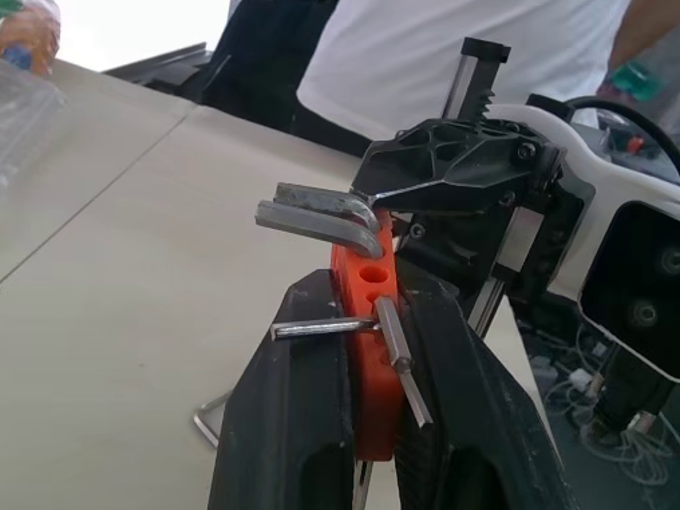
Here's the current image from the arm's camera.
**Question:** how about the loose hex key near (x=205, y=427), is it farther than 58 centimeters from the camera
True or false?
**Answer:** False.

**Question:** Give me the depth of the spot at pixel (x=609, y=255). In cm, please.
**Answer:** 15.4

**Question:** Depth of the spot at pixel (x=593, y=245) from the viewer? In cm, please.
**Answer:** 15.7

